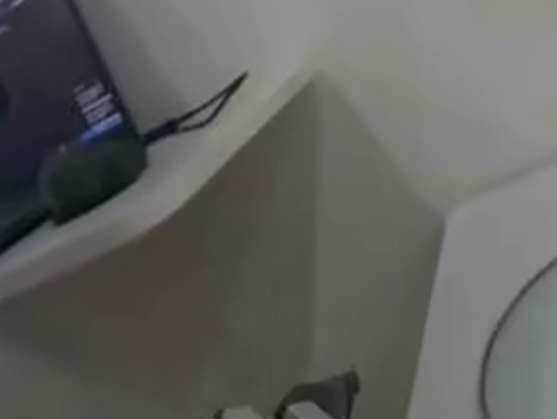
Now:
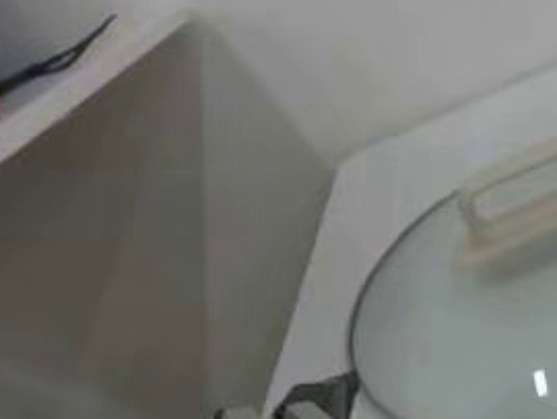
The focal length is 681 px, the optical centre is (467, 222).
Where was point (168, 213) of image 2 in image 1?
[283, 258]
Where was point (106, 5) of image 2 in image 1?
[238, 63]
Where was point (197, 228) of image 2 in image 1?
[309, 272]
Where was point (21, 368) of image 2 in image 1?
[139, 402]
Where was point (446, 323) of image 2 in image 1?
out of view
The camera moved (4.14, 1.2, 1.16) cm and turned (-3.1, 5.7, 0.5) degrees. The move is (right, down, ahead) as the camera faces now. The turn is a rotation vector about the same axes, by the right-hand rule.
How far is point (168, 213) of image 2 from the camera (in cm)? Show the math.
In image 1: (283, 258)
Lens distortion: small
With the camera's turn undone = (283, 258) rotated by (3.1, -5.7, -0.5) degrees = (209, 224)
Parallax in x = 209 − 168 = 41 px
Pixels from centre = 209 − 467 = -258 px
Depth = (focal length × move right − pixels from centre × move ahead) / parallax = (681 × 4.14 − (-258) × 1.16) / 41 = (2819.34 − (-299.28)) / 41 = 3118.62 / 41 = 76.1 cm
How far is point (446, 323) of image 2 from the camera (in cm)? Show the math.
In image 1: out of view, so can't triangulate
Estimated depth ≈ 40.0 cm
